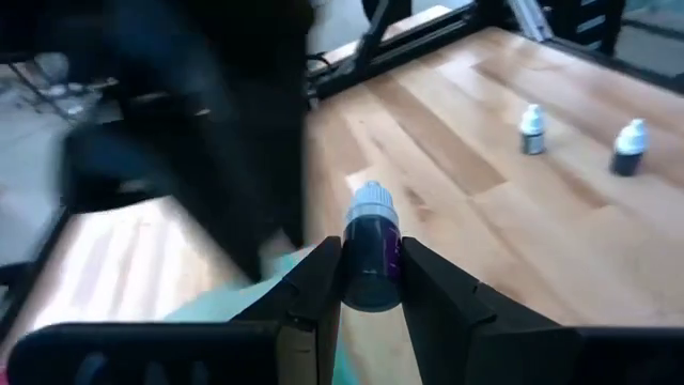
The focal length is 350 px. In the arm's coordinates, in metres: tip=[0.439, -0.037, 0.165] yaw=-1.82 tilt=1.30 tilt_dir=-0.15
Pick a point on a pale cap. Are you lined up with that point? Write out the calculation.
Pale cap: pixel (372, 200)
Going straight down, the gripper lands at: (376, 256)
Offset right in the image ≈ 0.003 m
Offset up in the image ≈ 0.014 m
Image right, in the arm's axes = (cos(yaw), sin(yaw)) = (cos(-1.82), sin(-1.82)) = (-0.247, -0.969)
Image up, in the arm's axes = (-sin(yaw), cos(yaw)) = (0.969, -0.247)
Move = offset right × image right + offset up × image up = 0.003 × (-0.247, -0.969) + 0.014 × (0.969, -0.247) = (0.013, -0.006) m
Target = tip + move = (0.439, -0.037) + (0.013, -0.006) = (0.452, -0.043) m
Length of the move = √(0.013² + (-0.006)²) = 0.014 m
Lined up (within 0.02 m)? 0.014 < 0.02, so yes
